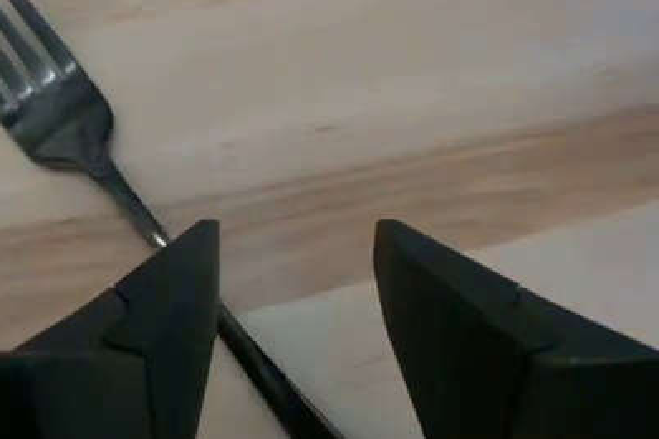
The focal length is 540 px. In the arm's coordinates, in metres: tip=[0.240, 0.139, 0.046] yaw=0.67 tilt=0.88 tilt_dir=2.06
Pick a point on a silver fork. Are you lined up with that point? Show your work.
Silver fork: pixel (43, 98)
Where the gripper would land if lowered vertically: (271, 283)
Offset right in the image ≈ -0.062 m
Offset up in the image ≈ 0.047 m
Image right, in the arm's axes = (cos(yaw), sin(yaw)) = (cos(0.67), sin(0.67)) = (0.784, 0.621)
Image up, in the arm's axes = (-sin(yaw), cos(yaw)) = (-0.621, 0.784)
Move = offset right × image right + offset up × image up = -0.062 × (0.784, 0.621) + 0.047 × (-0.621, 0.784) = (-0.078, -0.002) m
New position = tip + move = (0.240, 0.139) + (-0.078, -0.002) = (0.162, 0.137) m
Distance to move = √((-0.078)² + (-0.002)²) = 0.078 m
Lined up (within 0.02 m)? 0.078 ≥ 0.02, so no
